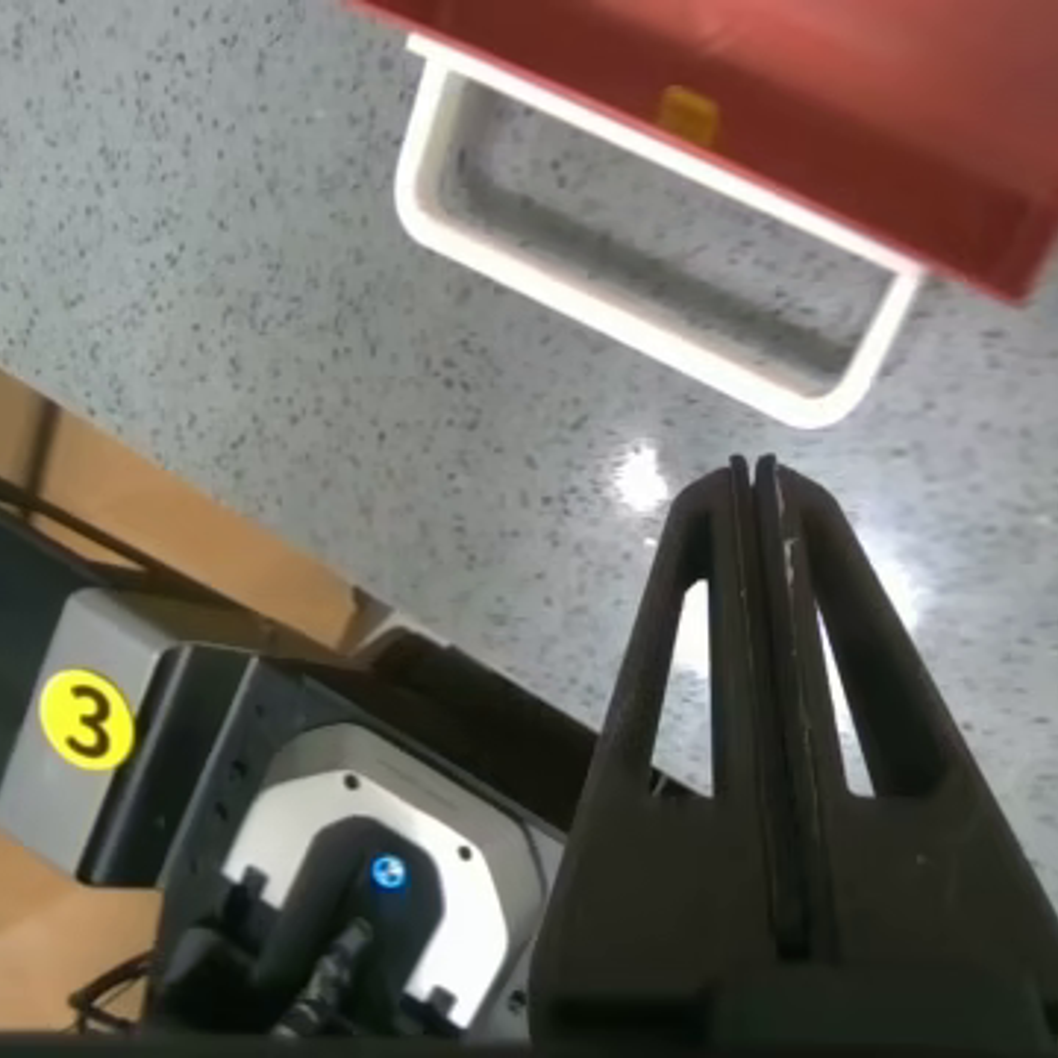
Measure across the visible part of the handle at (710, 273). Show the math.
Real size ~ 14.9 cm
Endpoints: (410, 129), (882, 356)
Size in pixels = sqrt((882 - 410)**2 + (356 - 129)**2) = 524 px
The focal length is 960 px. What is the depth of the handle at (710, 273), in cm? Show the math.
Depth = focal length * real size / size in pixels = 960 * 14.9 / 524 = 27.3 cm
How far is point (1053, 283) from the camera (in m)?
0.273
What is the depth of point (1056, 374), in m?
0.279
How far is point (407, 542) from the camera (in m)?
0.350
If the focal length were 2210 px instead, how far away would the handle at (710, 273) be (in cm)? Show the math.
Depth = focal length * real size / size in pixels = 2210 * 14.9 / 524 = 62.8 cm
